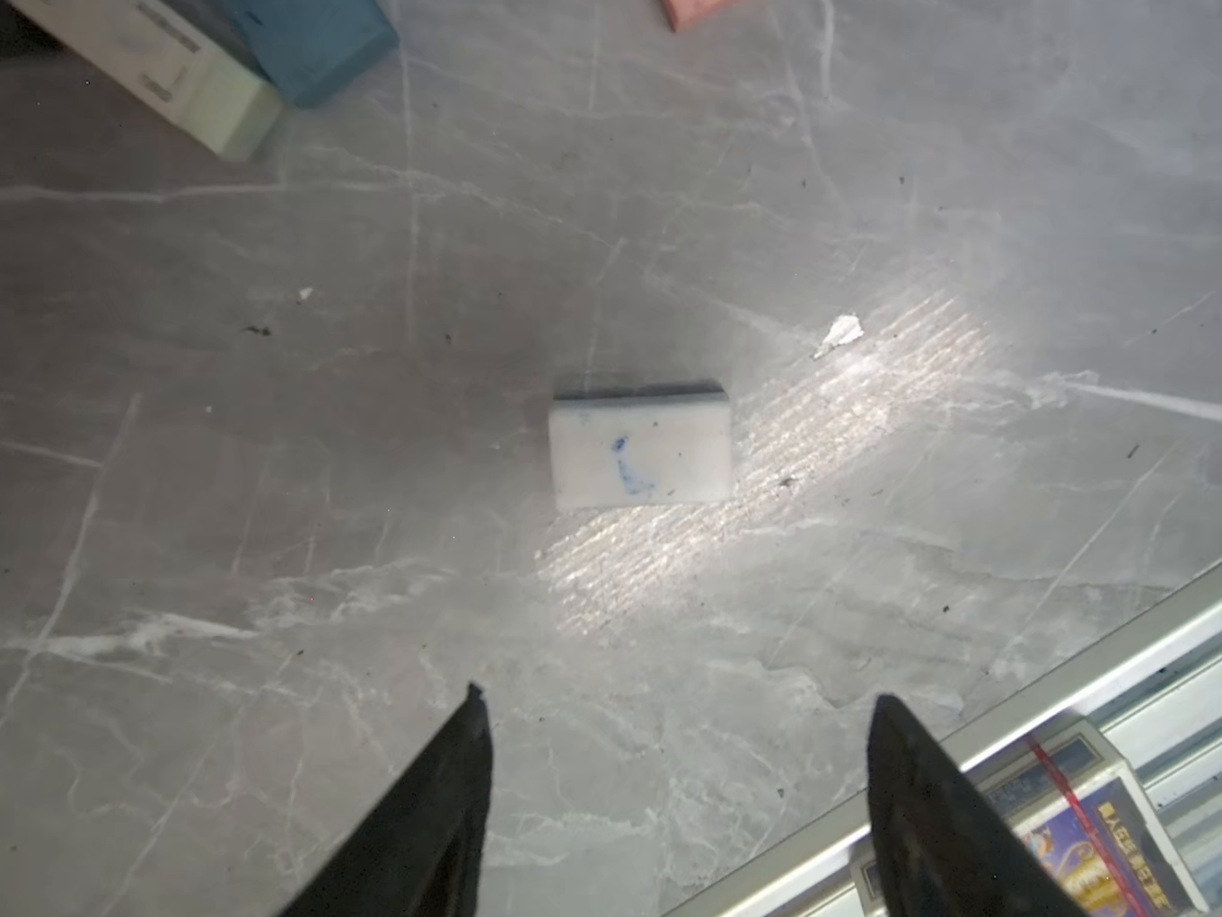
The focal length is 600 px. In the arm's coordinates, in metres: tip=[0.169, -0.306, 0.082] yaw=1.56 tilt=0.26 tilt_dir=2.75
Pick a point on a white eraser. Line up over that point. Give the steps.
White eraser: pixel (635, 453)
Going straight down, the gripper lands at: (660, 531)
Error right in the picture ≈ -0.006 m
Error up in the picture ≈ 0.024 m
Picture right, in the arm's axes = (cos(yaw), sin(yaw)) = (cos(1.56), sin(1.56)) = (0.011, 1.000)
Picture up, in the arm's axes = (-sin(yaw), cos(yaw)) = (-1.000, 0.011)
Move = error right * picture right + error up * picture up = -0.006 * (0.011, 1.000) + 0.024 * (-1.000, 0.011) = (-0.024, -0.006) m
New position = tip + move = (0.169, -0.306) + (-0.024, -0.006) = (0.145, -0.312) m
Distance to move = sqrt((-0.024)^2 + (-0.006)^2) = 0.025 m
Already lined up (within 0.02 m)? 0.025 >= 0.02, so no
